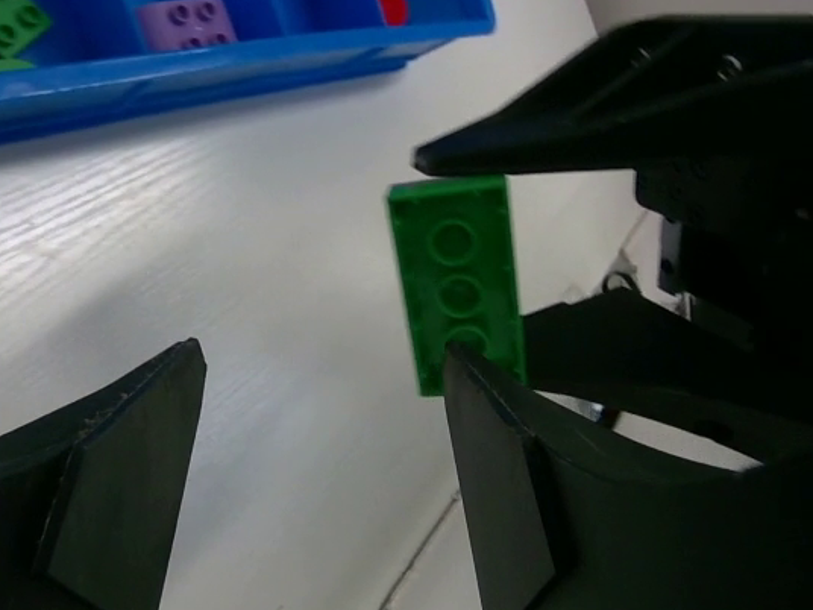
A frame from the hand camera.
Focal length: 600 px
When handing tools across in bottom-to-top image order, which of the purple lego at pixel (194,23) or the green lego at pixel (451,223) passes over first? Format: JSON
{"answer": "the green lego"}
Say the purple lego at pixel (194,23) is blown rightward. Does it drift toward the middle or the edge of the image? Format: JSON
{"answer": "the middle"}
To shrink the gap between the purple lego at pixel (194,23) and the green lego at pixel (451,223), which way in the picture should the purple lego at pixel (194,23) be slid, right or left? Format: JSON
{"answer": "right"}
Suppose the image is rotated 180 degrees. Which of the green lego at pixel (451,223) or the purple lego at pixel (194,23) would end up nearer the top edge? Format: JSON
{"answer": "the green lego"}
If the green lego at pixel (451,223) and the purple lego at pixel (194,23) were towed in a line straight toward the camera, would the green lego at pixel (451,223) be in front? Format: JSON
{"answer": "yes"}
